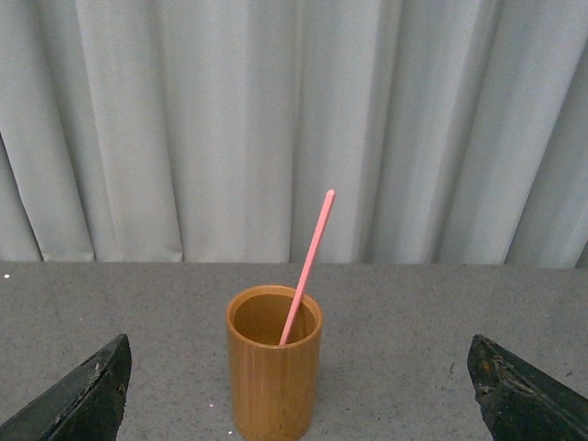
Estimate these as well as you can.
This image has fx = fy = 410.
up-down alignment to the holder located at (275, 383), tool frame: 8 in down
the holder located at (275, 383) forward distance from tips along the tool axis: 6 in
